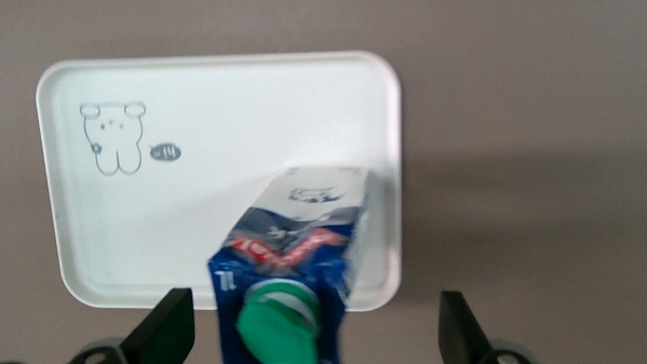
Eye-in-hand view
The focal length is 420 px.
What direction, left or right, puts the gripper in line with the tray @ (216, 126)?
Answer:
Confirmed: left.
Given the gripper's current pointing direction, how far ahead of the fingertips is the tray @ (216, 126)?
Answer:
Approx. 19.8 cm.
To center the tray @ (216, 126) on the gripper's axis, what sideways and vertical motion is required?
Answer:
Shift 9.9 cm to the left and 5.7 cm up.
